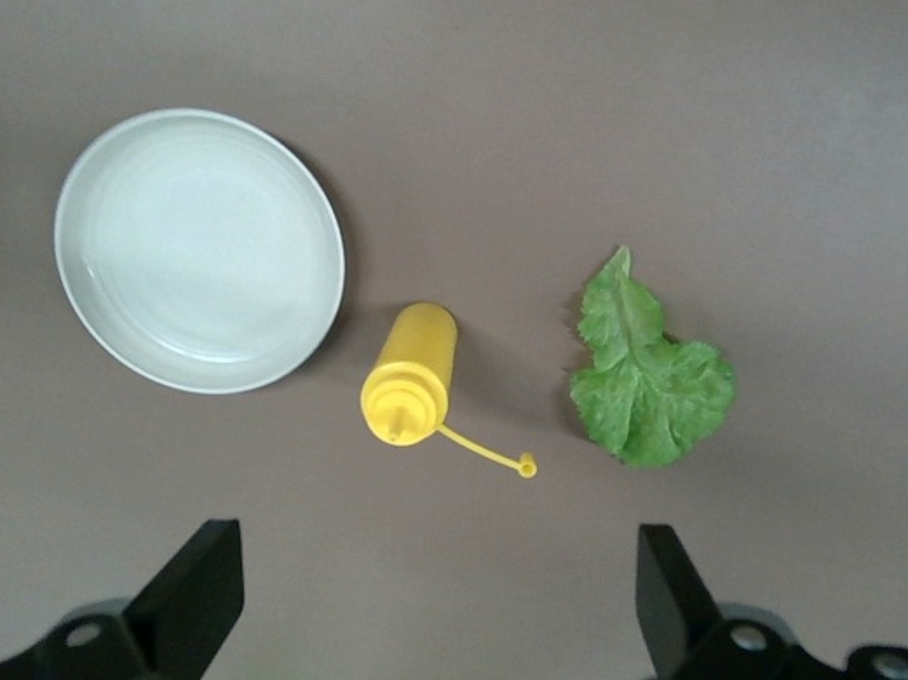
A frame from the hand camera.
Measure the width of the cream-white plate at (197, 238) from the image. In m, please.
around 0.200 m

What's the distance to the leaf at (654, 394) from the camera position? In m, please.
around 0.496 m

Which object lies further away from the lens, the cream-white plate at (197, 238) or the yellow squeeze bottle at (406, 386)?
the cream-white plate

